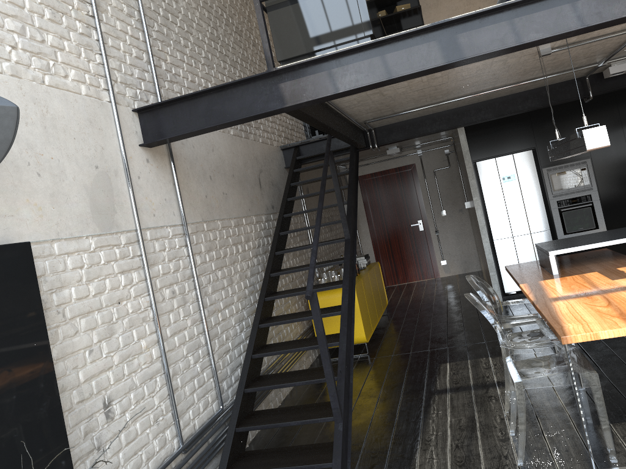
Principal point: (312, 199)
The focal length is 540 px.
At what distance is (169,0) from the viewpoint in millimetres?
4388

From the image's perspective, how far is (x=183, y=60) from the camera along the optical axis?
4.42 m

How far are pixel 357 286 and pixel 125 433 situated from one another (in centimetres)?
359

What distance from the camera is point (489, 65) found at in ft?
14.1

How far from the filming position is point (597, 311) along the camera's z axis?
3023mm

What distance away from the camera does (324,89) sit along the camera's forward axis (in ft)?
10.6

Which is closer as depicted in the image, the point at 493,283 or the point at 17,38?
the point at 17,38

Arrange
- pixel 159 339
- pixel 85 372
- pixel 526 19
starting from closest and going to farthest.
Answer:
pixel 85 372, pixel 526 19, pixel 159 339

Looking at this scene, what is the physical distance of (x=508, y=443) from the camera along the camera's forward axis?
3.27 m

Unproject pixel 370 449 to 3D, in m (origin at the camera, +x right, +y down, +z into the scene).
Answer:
(0.38, 1.66, 3.57)

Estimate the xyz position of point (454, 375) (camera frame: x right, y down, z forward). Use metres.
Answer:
(1.22, 1.52, 4.65)

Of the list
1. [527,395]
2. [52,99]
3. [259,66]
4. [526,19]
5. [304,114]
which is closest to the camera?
[52,99]

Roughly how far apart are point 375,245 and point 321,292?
4675 millimetres

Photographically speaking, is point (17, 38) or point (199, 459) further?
point (199, 459)

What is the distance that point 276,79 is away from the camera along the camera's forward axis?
3306mm

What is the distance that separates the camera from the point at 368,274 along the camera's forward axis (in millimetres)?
6886

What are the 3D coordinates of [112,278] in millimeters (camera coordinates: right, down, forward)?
(-1084, 429, 2919)

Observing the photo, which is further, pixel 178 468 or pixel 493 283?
pixel 493 283

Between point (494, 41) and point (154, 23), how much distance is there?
8.17 ft

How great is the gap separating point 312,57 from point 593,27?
1558 millimetres

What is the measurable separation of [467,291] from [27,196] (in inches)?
277

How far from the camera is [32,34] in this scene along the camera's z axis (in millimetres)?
2721

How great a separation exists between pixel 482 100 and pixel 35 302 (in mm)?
5088
